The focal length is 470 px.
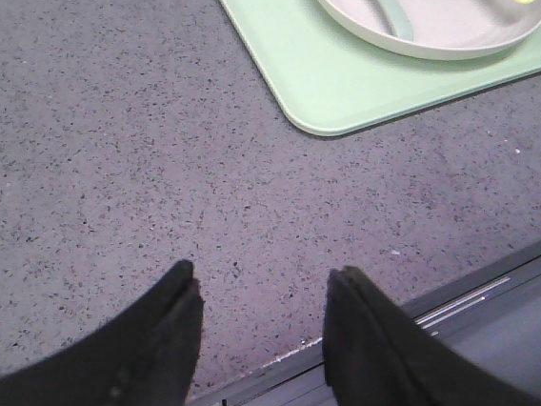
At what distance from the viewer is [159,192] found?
31.5 centimetres

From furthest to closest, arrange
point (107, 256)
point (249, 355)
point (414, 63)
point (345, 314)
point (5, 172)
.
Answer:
point (414, 63) > point (5, 172) > point (107, 256) > point (249, 355) > point (345, 314)

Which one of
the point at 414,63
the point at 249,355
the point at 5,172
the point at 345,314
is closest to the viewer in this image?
the point at 345,314

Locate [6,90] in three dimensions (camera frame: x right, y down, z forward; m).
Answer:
(-0.199, -0.085, 0.353)

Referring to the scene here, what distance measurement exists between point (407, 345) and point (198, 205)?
0.243 m

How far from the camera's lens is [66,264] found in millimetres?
286

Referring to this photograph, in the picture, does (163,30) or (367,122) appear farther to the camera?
(163,30)

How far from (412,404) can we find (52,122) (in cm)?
33.4

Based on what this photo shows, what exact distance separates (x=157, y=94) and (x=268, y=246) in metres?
0.152

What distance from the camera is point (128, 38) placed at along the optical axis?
15.30 inches

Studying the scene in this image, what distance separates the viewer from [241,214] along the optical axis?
0.311 m

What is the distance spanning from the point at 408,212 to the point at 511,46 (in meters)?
0.181

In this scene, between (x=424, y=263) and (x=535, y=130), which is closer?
(x=424, y=263)

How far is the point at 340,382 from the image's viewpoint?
0.112 m

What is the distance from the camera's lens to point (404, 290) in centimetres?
29.1

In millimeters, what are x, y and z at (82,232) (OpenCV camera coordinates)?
(-119, 18, 298)

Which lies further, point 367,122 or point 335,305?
point 367,122

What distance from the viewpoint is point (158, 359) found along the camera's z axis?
3.28 inches

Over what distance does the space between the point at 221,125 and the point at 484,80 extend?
0.219 metres

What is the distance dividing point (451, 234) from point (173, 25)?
0.283 meters

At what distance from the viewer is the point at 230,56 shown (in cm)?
38.5

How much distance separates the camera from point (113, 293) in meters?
0.279

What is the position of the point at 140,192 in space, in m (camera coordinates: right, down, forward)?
(-0.087, -0.007, 0.315)
